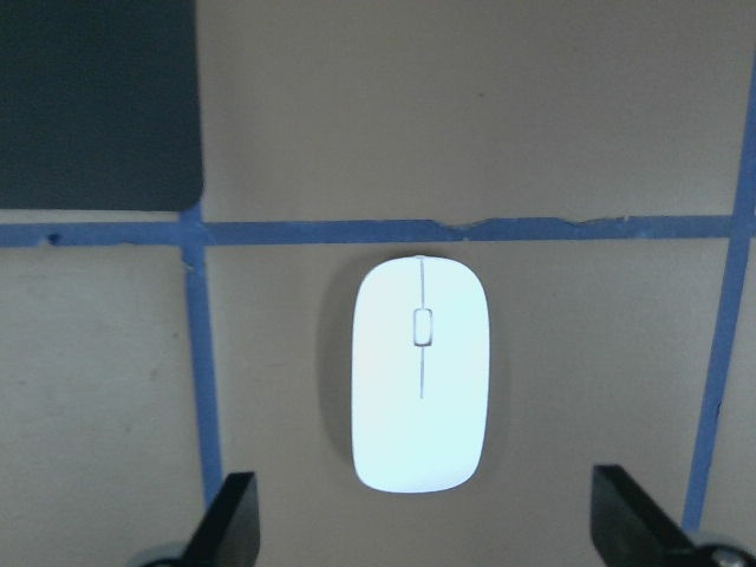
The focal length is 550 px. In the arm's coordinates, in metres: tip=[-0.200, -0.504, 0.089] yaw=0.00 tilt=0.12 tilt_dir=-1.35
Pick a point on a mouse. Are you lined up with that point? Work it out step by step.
Mouse: at (421, 391)
Spot straight below the gripper: (405, 390)
Gap right in the image ≈ 0.006 m
Gap up in the image ≈ 0.000 m
Image right, in the arm's axes = (cos(yaw), sin(yaw)) = (cos(0.00), sin(0.00)) = (1.000, 0.000)
Image up, in the arm's axes = (-sin(yaw), cos(yaw)) = (0.000, 1.000)
Move = gap right × image right + gap up × image up = 0.006 × (1.000, 0.000) + 0.000 × (0.000, 1.000) = (0.006, 0.000) m
New position = tip + move = (-0.200, -0.504) + (0.006, 0.000) = (-0.194, -0.504) m
Length of the move = √(0.006² + 0.000²) = 0.006 m
Lined up (within 0.02 m)? 0.006 < 0.02, so yes
